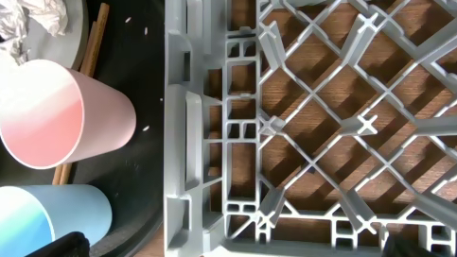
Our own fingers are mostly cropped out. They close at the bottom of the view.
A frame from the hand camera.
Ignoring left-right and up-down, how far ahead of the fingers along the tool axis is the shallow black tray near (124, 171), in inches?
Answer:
About 7.2 in along the axis.
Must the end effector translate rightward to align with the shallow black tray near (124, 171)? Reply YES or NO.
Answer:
NO.
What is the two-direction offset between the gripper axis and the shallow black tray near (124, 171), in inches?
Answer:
Shift 4.2 in left and 3.2 in down.
